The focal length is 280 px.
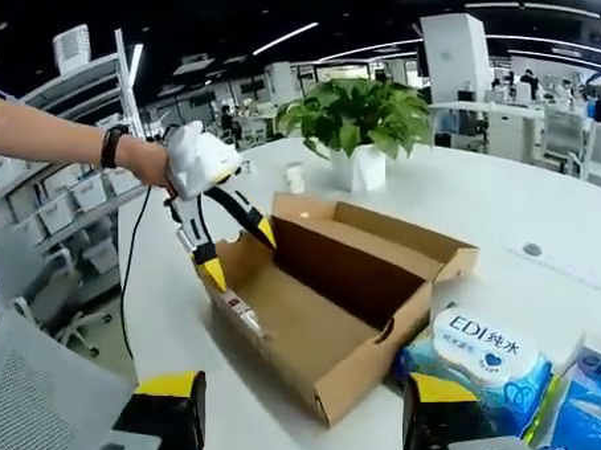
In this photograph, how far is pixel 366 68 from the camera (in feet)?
17.587

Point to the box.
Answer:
(356, 343)

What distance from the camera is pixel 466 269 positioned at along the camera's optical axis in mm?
326

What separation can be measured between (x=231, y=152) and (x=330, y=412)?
27.8cm

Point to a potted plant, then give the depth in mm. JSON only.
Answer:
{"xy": [354, 123], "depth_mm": 604}

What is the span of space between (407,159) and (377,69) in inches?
218.31

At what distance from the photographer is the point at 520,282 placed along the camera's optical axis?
31.1 centimetres

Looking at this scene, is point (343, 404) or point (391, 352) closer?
point (343, 404)

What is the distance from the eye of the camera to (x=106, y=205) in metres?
1.710

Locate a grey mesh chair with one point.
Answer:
[32, 428]

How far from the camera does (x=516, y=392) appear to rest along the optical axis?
139 millimetres

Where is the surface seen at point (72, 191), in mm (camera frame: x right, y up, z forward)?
(-1757, 301, 1617)

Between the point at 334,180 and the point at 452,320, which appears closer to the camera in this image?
the point at 452,320

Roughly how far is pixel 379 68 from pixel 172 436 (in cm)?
650.6

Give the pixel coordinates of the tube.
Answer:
(246, 318)

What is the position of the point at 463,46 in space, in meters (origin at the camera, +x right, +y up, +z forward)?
(2.906, 3.302, 3.664)

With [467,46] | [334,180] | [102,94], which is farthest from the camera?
[467,46]

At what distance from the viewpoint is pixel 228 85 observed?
553.8 centimetres

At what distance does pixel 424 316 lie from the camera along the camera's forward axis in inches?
10.12

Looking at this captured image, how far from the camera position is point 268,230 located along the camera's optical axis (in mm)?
398

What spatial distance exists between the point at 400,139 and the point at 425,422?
66.8cm
